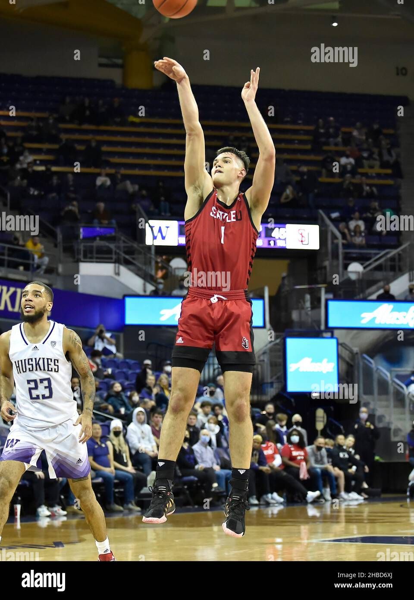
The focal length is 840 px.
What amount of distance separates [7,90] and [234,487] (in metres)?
20.1

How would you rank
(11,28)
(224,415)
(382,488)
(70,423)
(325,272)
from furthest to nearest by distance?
(11,28), (325,272), (382,488), (224,415), (70,423)

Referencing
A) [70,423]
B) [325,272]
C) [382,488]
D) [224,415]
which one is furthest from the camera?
[325,272]

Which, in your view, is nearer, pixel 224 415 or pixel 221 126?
pixel 224 415

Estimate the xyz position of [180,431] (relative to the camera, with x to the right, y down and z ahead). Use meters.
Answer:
(-0.16, 0.78, 4.94)

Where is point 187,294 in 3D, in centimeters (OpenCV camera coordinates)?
(-12, -3, 515)

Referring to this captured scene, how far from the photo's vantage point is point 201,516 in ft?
35.2

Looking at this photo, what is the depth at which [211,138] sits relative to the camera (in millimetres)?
23109

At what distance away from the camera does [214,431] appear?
42.1 ft

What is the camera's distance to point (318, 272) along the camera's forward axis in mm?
19859

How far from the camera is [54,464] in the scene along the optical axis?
220 inches

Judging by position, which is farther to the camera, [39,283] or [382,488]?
[382,488]

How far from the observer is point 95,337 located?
15664 millimetres

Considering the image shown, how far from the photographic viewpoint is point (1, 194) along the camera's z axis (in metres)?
19.1

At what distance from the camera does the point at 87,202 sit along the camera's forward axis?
20.2 meters

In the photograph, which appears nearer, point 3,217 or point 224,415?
point 224,415

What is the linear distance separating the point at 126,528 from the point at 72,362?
3981 mm

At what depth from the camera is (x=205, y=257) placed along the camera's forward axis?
16.5 ft

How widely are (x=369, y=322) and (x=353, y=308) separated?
1.47 feet

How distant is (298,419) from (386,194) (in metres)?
10.4

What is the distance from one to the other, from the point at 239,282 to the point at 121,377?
10568 mm

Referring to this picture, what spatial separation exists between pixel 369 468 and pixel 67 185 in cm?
968

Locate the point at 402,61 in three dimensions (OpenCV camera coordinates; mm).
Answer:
(5940, -7236, 25422)
